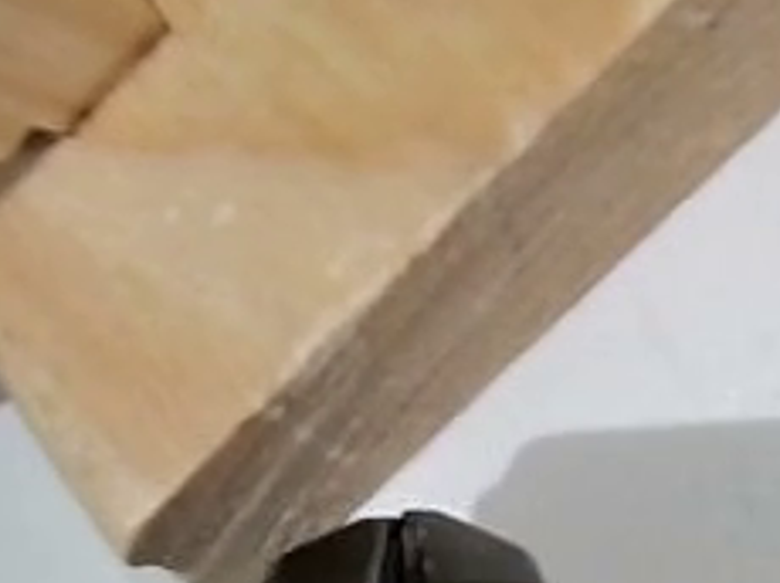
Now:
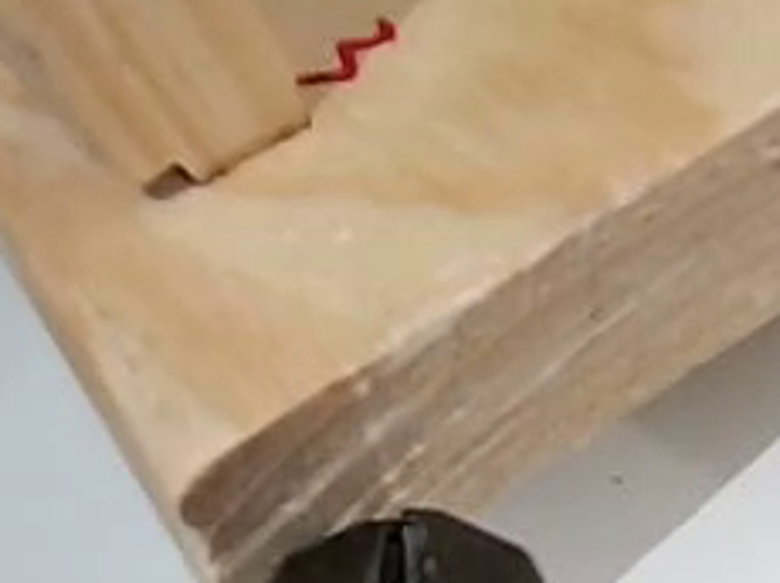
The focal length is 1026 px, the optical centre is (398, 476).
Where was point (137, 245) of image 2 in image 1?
moved
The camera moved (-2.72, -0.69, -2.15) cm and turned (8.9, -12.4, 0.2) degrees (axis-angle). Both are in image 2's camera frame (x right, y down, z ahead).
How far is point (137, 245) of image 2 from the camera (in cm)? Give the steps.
Same point in image 1: it moved, so can't triangulate
Depth by eye ≈ 11.6 cm
